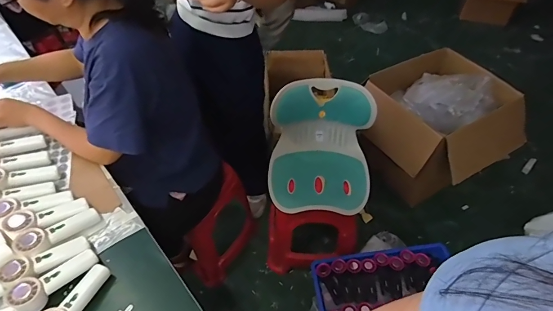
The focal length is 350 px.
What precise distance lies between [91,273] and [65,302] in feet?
0.225

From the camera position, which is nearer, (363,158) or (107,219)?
(107,219)

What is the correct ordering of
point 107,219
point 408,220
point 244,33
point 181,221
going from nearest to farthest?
point 107,219 → point 244,33 → point 181,221 → point 408,220

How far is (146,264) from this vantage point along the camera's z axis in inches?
29.94

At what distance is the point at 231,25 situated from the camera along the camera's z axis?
1.049 m

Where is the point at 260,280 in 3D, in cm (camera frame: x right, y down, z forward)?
(-6.3, 51.3, 145.2)

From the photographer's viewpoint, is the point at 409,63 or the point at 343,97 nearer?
the point at 343,97

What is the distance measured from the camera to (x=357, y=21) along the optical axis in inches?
104.48

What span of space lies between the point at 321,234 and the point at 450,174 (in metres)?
0.600

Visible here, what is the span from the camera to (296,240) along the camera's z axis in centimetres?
155.5

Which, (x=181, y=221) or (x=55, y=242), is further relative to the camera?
(x=181, y=221)

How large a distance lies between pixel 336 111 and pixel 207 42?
45.6 cm

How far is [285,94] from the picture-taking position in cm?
112.3

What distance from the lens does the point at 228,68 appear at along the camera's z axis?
1192 mm

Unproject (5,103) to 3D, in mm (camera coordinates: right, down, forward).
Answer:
(-700, -135, 963)

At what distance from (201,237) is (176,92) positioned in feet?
2.000

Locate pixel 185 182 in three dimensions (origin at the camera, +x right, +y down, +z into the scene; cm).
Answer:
(-26.2, 7.8, 104.5)

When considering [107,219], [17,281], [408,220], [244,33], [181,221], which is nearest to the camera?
[17,281]

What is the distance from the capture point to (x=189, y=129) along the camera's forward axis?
985mm

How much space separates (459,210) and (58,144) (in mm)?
1646

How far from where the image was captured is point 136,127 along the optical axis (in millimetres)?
846

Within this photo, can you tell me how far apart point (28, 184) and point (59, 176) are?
62 mm

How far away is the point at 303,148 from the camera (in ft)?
4.332
